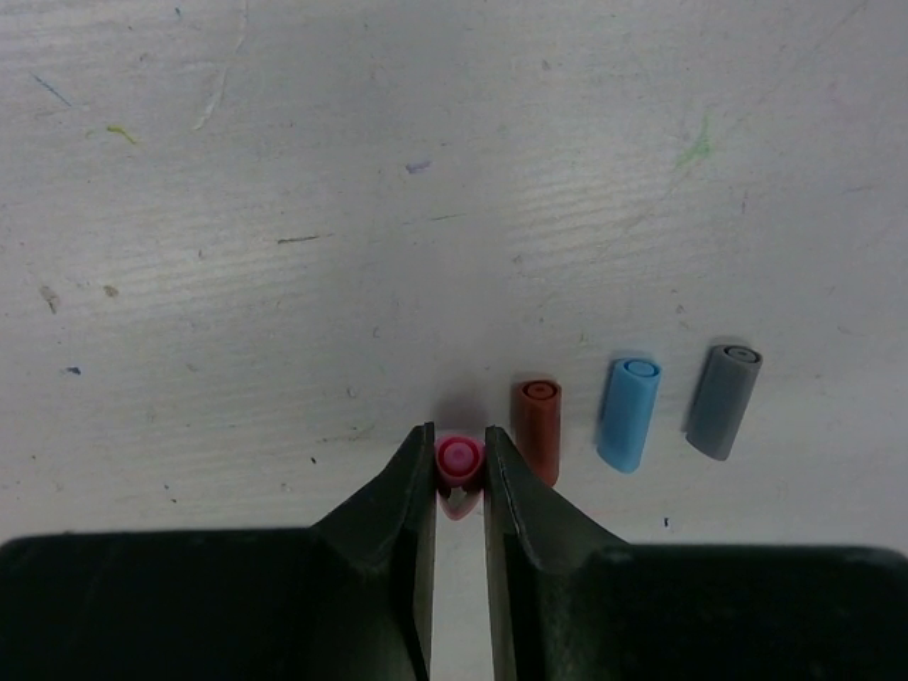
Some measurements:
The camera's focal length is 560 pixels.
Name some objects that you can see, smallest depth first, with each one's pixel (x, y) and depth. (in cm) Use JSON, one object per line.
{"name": "blue marker cap", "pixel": [634, 382], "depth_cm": 14.4}
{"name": "gray marker cap", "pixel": [729, 375], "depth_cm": 14.5}
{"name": "brown marker cap", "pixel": [535, 403], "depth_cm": 14.6}

